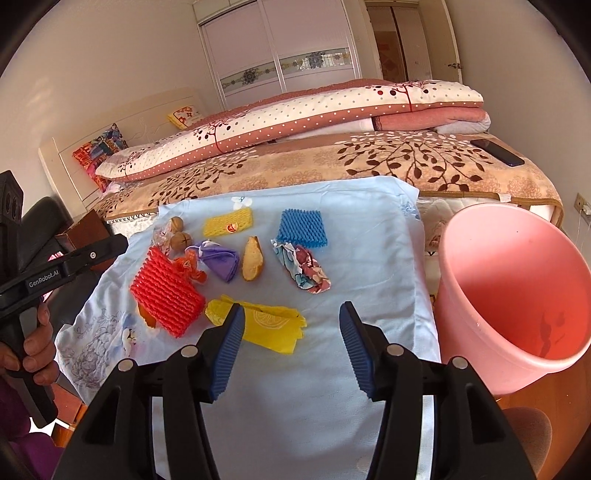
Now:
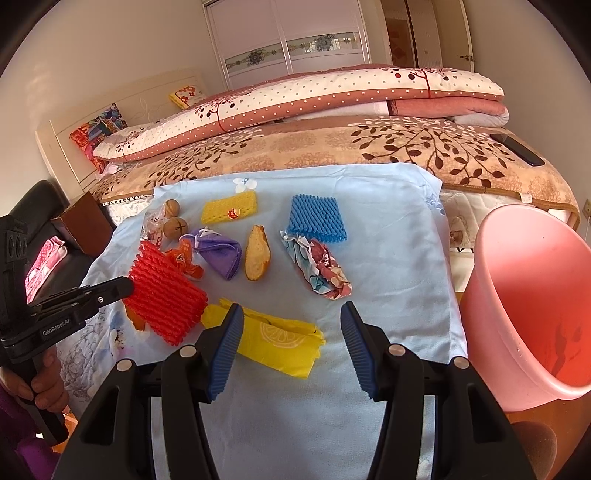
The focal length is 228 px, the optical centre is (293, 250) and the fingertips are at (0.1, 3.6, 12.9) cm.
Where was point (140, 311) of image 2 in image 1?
[153, 307]
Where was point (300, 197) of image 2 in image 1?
[288, 212]
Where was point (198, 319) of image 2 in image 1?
[203, 313]
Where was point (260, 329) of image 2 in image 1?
[253, 316]
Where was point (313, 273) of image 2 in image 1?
[298, 272]
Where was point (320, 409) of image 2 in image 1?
[303, 381]
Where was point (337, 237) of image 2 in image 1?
[319, 243]
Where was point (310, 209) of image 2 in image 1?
[297, 221]
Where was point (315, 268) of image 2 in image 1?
[299, 268]
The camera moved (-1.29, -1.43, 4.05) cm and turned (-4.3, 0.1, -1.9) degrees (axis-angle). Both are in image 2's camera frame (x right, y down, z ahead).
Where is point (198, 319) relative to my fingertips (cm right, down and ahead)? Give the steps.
Match in image 1: (203, 313)
Lens distortion: small
With the camera's turn undone = (203, 313) rotated by (4.3, -0.1, 1.9) degrees = (202, 292)
Parallax in y = 292 - 319 = -27 px
Pixels from centre = 292 - 250 = 42 px
Depth = (focal length * move down - pixels from centre * move ahead) / parallax = (228 * (-1.43) - 42 * 4.05) / (-27) = (-326.04 - 170.1) / (-27) = -496.14 / (-27) = 18.4 cm
Right of the camera ≈ -8.5 cm
Down from the camera ≈ 6.1 cm
Offset = (right, down, depth) - fingertips = (-8.5, 6.1, 18.4) - (0.1, 3.6, 12.9) = (-8.6, 2.5, 5.5) cm
Would the fingertips close on that exact spot? no
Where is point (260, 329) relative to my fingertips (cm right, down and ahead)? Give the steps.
Match in image 1: (253, 316)
Lens distortion: too large to triangulate
Depth by eye ≈ 14.8 cm
Right of the camera ≈ -2.3 cm
Down from the camera ≈ 5.4 cm
Offset = (right, down, depth) - fingertips = (-2.3, 5.4, 14.8) - (0.1, 3.6, 12.9) = (-2.4, 1.8, 1.9) cm
Would the fingertips close on that exact spot? no
